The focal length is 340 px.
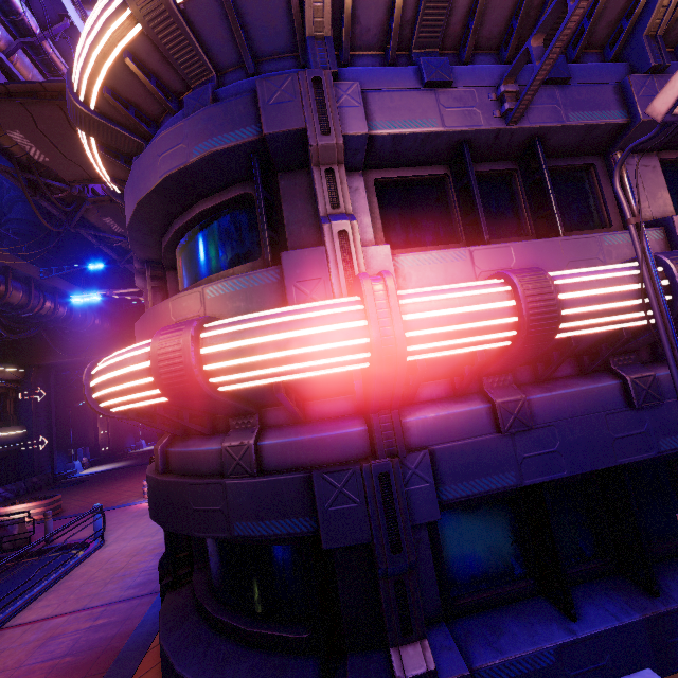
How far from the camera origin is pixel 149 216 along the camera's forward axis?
5438 mm

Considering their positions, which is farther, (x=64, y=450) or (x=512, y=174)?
(x=64, y=450)

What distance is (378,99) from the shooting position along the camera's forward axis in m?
4.58

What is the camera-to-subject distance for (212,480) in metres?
4.01

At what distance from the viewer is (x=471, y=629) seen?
4043 millimetres

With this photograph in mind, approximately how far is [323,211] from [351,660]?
5.09 meters

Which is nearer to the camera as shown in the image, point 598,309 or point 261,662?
point 598,309

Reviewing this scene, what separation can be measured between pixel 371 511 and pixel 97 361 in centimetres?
415

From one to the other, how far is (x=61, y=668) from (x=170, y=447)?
4462mm

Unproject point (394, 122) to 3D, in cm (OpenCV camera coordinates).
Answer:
(75, -291, 456)

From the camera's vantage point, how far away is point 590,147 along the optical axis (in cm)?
541

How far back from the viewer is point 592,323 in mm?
3643

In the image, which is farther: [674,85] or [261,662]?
[261,662]

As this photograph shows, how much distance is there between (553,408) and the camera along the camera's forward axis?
4199mm

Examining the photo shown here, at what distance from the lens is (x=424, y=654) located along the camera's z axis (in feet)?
11.2

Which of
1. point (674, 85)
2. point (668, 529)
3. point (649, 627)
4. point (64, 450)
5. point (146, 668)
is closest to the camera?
point (674, 85)

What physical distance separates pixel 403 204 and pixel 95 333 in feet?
90.2

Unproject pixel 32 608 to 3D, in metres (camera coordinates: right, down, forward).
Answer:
(-6.96, 6.12, 7.70)

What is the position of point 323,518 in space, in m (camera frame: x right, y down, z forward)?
(-0.16, 1.85, 3.48)

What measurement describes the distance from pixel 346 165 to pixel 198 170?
2018 millimetres

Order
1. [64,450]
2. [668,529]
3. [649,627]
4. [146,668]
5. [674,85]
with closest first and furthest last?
1. [674,85]
2. [649,627]
3. [668,529]
4. [146,668]
5. [64,450]

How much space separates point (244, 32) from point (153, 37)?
3.79 feet

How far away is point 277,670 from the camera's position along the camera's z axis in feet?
12.8
